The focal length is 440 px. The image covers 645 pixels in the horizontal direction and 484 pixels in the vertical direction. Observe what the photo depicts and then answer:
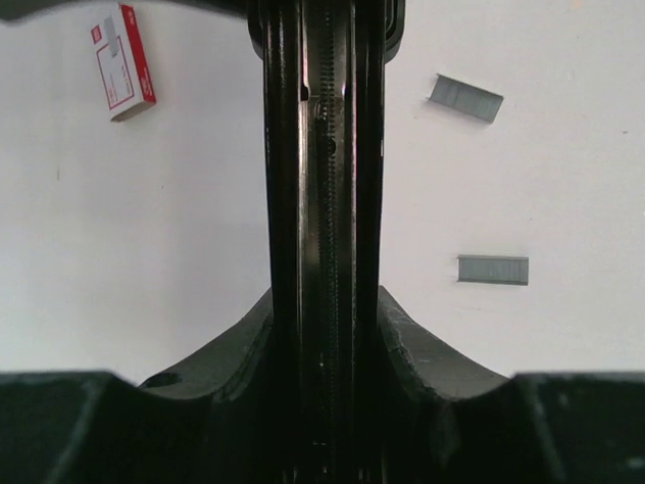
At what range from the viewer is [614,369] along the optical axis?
202 millimetres

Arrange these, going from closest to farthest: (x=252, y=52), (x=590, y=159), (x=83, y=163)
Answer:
(x=590, y=159) < (x=252, y=52) < (x=83, y=163)

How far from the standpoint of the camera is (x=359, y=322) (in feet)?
0.305

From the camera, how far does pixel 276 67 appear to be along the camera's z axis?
0.285 ft

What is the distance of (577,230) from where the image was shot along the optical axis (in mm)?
202

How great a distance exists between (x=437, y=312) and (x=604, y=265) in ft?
0.272

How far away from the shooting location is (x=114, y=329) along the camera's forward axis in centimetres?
35.3

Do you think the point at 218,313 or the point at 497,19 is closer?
the point at 497,19

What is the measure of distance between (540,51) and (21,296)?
0.447 m

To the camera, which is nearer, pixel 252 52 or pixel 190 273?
pixel 252 52

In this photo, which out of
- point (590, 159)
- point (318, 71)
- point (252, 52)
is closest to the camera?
point (318, 71)

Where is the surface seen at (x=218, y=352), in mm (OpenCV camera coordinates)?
(-21, 22, 89)

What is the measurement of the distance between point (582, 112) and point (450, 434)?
202 millimetres

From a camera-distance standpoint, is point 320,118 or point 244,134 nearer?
point 320,118

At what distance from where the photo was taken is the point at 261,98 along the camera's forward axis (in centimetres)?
26.7

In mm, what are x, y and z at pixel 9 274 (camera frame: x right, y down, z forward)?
(-287, 30, 408)

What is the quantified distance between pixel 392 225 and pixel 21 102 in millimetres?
333

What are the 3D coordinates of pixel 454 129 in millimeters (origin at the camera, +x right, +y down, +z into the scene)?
(67, -57, 222)

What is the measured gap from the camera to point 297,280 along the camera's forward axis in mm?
90

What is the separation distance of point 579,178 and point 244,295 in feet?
0.671

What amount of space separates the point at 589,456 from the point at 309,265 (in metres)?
0.065

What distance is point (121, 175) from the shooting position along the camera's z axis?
32.9 centimetres

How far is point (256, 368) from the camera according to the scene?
0.266ft
